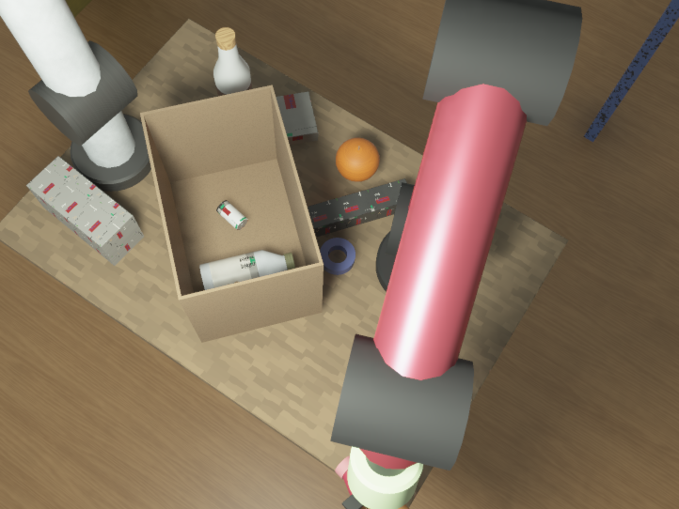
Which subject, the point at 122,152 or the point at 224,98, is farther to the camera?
the point at 122,152

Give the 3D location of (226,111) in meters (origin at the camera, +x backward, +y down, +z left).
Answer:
(-1.140, -0.220, 0.174)

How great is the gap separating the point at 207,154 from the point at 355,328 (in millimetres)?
381

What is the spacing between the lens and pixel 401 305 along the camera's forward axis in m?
0.691

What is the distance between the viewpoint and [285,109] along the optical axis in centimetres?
132.6

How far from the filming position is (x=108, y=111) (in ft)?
3.661

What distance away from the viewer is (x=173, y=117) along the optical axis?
44.03 inches

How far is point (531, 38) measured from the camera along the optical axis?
63.6 centimetres

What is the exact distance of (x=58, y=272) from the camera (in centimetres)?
122.8

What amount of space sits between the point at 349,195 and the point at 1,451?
1331 mm

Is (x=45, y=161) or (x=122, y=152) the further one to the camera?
(x=45, y=161)

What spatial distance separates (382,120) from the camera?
2.398 metres

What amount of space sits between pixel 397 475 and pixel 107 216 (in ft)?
2.088

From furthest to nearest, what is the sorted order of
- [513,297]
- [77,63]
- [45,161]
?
[45,161] → [513,297] → [77,63]

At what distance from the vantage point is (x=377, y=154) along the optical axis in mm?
1269

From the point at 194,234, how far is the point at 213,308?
0.240 metres

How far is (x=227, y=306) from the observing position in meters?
1.064

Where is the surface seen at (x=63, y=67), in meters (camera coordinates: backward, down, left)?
(-1.022, -0.259, 0.380)

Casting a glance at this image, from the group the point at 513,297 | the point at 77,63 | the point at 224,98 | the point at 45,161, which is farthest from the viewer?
the point at 45,161

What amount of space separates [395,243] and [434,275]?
0.383m

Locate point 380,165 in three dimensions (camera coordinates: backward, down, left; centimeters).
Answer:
(-132.2, -15.8, -7.3)

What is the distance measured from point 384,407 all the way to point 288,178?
1.901 feet
